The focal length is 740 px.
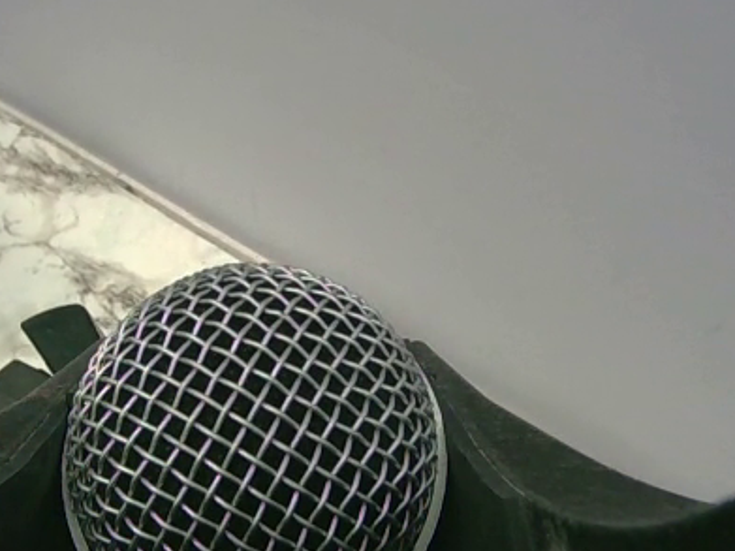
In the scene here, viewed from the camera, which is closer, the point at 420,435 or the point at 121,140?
the point at 420,435

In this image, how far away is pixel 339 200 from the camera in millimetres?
447

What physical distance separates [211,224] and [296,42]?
0.818 ft

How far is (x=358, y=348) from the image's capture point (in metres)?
0.089

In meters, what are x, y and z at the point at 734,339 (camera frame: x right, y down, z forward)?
(0.158, 0.027, 0.334)

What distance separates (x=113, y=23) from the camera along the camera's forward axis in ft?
1.512

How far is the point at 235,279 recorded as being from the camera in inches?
3.65

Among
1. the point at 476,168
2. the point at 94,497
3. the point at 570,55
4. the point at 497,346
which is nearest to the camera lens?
the point at 94,497

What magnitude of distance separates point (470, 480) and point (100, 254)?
0.538 meters

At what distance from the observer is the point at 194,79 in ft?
1.478

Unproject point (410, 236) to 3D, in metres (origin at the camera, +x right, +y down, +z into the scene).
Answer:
(0.024, -0.023, 0.428)

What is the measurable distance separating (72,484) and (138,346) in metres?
0.018

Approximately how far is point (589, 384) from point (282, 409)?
37.0cm

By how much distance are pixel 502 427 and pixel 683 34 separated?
0.199 m

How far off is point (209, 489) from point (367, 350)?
0.027 meters

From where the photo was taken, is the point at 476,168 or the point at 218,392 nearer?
the point at 218,392

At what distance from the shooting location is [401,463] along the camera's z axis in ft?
0.275

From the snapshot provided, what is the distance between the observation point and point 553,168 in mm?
325

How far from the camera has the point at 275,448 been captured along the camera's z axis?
3.55 inches

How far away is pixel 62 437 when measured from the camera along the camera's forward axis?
0.302 feet

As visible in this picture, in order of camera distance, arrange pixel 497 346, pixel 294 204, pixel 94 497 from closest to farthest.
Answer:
pixel 94 497 → pixel 497 346 → pixel 294 204

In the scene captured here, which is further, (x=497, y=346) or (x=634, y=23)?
(x=497, y=346)

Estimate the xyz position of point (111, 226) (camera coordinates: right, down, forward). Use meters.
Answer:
(-0.211, -0.040, 0.592)
